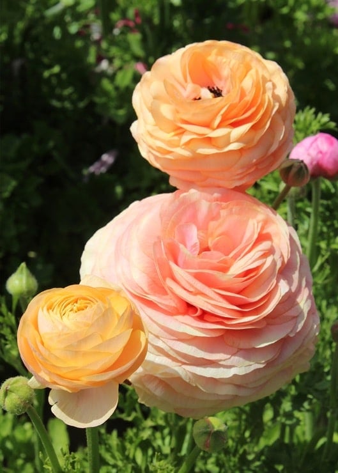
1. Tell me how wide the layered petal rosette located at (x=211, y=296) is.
109 mm
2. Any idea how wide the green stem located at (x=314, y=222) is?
5 mm
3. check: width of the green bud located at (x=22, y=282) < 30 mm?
Yes
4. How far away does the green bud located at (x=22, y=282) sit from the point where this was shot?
601 mm
